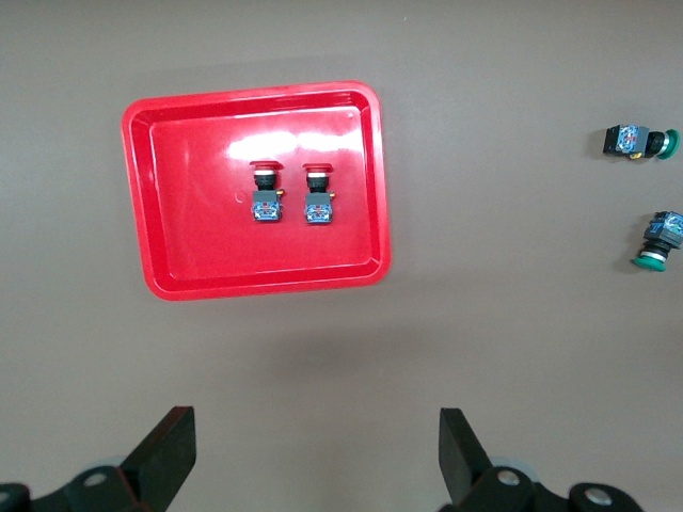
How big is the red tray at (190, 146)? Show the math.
Actual size: about 32.9 cm
Edges: (132, 202), (383, 181)
Apparent size = sqrt((383 - 132)^2 + (202 - 181)^2) = 252 px
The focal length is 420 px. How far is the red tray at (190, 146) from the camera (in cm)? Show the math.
Depth = focal length * actual size / apparent size = 420 * 32.9 / 252 = 54.8 cm
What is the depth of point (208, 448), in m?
0.621
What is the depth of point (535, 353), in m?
0.600
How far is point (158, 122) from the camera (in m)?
0.545
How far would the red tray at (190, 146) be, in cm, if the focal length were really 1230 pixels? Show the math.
Depth = focal length * actual size / apparent size = 1230 * 32.9 / 252 = 160.6 cm
